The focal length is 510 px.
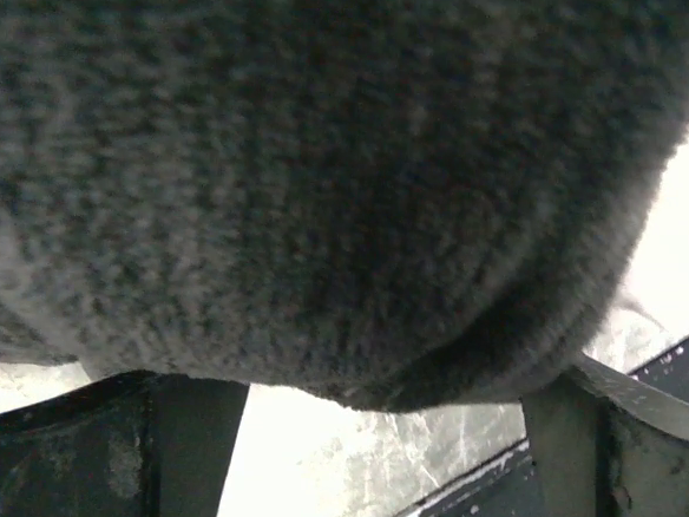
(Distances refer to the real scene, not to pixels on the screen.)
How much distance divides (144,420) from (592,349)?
0.918ft

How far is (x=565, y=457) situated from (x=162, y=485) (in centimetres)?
8.0

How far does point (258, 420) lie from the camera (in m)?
0.263

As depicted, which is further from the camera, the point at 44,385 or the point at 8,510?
the point at 44,385

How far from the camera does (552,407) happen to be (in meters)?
0.110

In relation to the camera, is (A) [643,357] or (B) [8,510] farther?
(A) [643,357]

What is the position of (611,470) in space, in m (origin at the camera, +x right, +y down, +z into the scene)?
(0.043, 0.035, 0.077)

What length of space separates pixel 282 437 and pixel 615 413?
0.214 metres

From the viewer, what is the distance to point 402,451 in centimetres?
27.9

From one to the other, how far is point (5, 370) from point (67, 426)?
0.197m

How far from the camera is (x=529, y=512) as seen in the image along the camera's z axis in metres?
0.295

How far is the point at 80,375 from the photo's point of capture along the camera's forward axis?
0.805 feet

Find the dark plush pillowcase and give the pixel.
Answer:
[294,181]

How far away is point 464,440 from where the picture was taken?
28.6 centimetres

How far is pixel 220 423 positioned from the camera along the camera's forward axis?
0.128 meters

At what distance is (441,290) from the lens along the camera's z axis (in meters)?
0.061

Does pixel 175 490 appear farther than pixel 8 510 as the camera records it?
Yes

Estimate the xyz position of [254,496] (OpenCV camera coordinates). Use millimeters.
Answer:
(-46, 122, 265)
